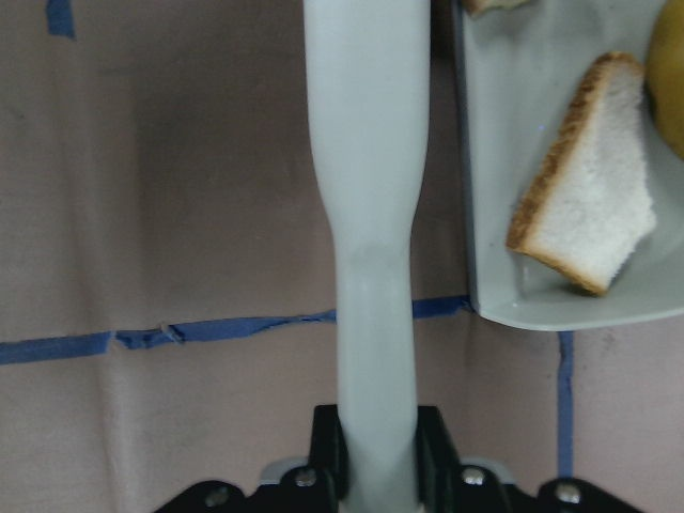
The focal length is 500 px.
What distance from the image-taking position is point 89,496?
0.237 metres

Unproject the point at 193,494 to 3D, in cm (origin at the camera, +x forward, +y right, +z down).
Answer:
(10.6, -3.2, 5.0)

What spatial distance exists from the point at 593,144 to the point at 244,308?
18.6 cm

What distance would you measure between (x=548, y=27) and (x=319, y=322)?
0.615ft

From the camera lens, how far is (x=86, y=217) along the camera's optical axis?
223 mm

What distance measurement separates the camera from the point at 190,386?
0.240m

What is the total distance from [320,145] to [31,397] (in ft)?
0.596

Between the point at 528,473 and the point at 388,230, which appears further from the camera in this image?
the point at 528,473

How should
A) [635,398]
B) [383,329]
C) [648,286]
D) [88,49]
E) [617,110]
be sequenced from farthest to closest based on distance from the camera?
[635,398], [648,286], [617,110], [88,49], [383,329]

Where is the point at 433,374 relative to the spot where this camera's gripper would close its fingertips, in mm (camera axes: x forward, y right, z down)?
(102, 34, 4)

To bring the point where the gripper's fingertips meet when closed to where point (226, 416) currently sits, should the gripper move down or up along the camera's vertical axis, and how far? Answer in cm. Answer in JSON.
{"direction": "down", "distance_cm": 2.1}

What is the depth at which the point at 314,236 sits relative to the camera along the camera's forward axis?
242 millimetres

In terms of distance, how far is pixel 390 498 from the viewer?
14.5cm

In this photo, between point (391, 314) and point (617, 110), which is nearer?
point (391, 314)

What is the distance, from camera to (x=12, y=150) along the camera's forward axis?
8.47 inches

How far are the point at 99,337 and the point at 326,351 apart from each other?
0.107 m

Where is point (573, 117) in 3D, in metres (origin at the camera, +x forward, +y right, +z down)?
(0.243, 0.112, -0.070)

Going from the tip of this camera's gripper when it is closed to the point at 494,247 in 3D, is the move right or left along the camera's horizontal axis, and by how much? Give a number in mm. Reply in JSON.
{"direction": "right", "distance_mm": 64}

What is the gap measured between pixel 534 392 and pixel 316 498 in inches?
8.01

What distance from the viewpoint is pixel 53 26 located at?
0.213 metres

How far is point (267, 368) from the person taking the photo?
24.6cm

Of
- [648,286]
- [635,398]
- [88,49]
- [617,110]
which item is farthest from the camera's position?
[635,398]

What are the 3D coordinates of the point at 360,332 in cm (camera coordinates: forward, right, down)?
(15.2, 0.5, 2.3)

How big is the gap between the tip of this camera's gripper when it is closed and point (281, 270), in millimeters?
105

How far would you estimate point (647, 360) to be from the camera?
0.286 m

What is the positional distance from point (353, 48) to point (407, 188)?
0.047 meters

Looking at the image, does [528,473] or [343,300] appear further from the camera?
[528,473]
